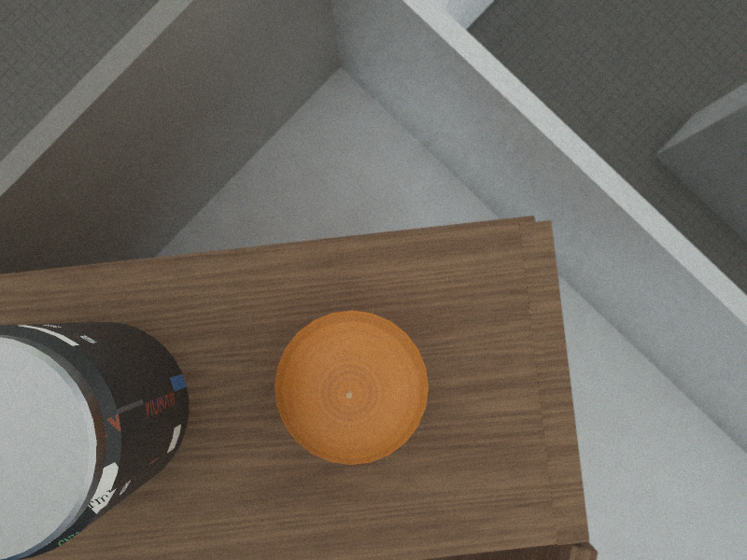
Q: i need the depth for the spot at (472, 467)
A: approx. 444 millimeters
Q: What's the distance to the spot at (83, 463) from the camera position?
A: approx. 301 millimeters
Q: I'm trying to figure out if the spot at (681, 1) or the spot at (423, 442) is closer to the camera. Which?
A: the spot at (423, 442)
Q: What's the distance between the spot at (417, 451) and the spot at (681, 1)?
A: approx. 2052 millimeters
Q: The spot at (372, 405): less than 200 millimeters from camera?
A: no
